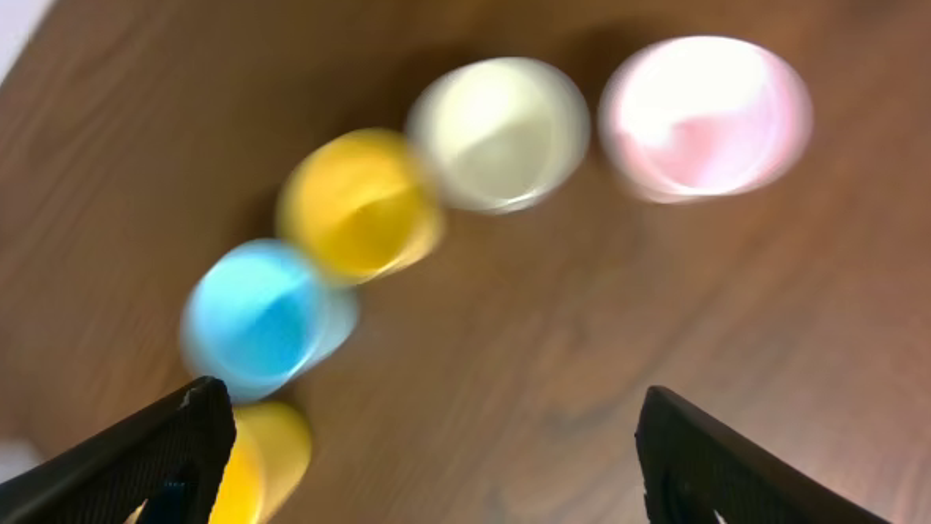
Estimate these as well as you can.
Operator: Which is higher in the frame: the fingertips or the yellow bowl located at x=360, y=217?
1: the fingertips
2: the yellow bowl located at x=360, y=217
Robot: 2: the yellow bowl located at x=360, y=217
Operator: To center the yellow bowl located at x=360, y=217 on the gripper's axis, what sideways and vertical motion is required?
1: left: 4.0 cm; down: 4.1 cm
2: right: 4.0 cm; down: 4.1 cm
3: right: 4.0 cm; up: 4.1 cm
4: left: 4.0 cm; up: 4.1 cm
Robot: 1: left: 4.0 cm; down: 4.1 cm
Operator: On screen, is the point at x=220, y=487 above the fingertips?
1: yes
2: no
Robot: 2: no
